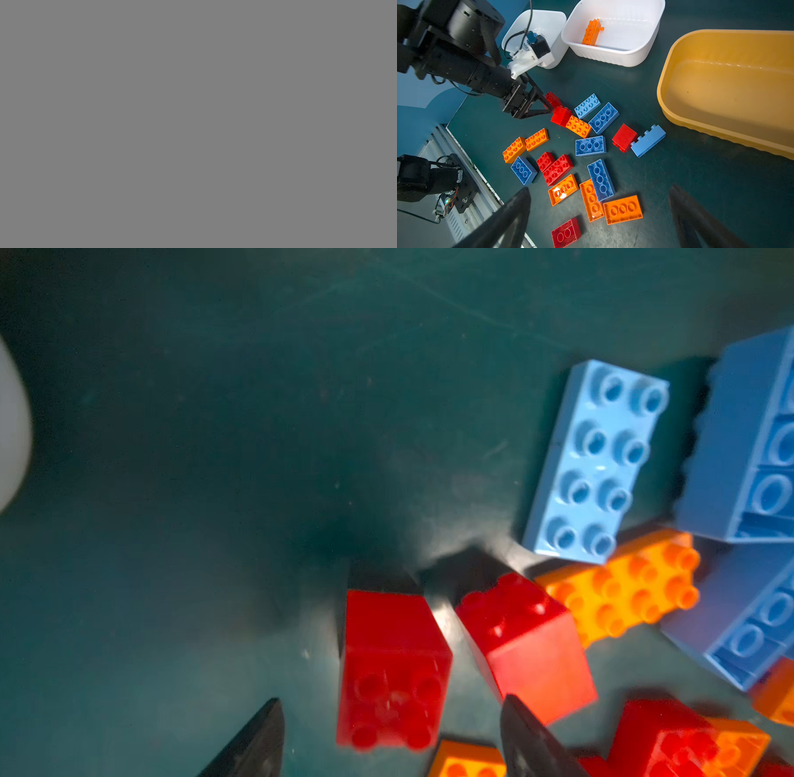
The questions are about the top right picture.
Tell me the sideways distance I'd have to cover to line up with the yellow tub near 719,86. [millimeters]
238 mm to the right

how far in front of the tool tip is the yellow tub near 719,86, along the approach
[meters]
approx. 0.205 m

